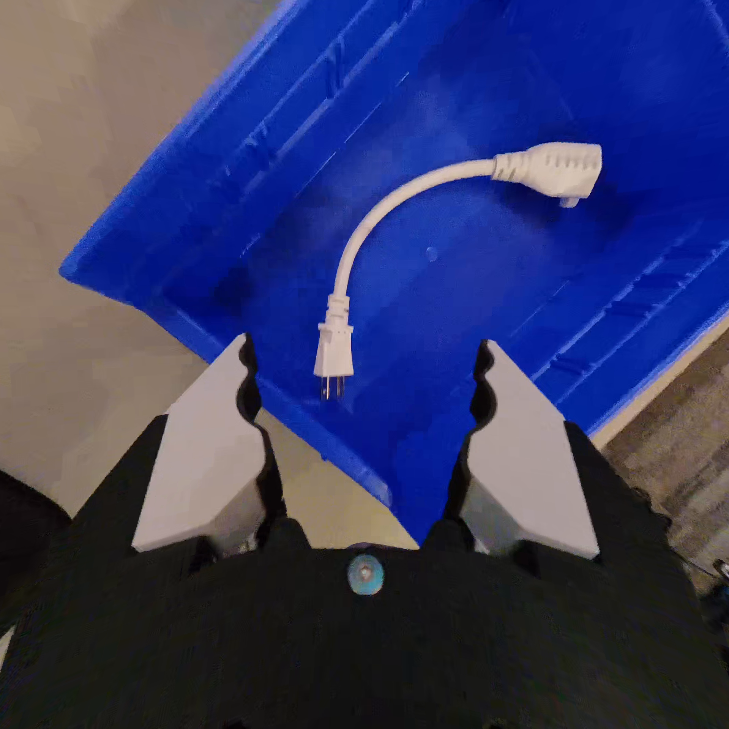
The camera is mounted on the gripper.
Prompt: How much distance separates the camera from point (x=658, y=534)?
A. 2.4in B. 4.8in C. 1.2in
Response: A

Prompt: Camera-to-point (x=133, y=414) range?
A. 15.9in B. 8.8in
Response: B

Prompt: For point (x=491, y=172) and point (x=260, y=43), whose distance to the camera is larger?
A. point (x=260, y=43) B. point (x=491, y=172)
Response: B

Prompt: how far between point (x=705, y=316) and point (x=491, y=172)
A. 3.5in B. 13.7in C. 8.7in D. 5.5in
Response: D

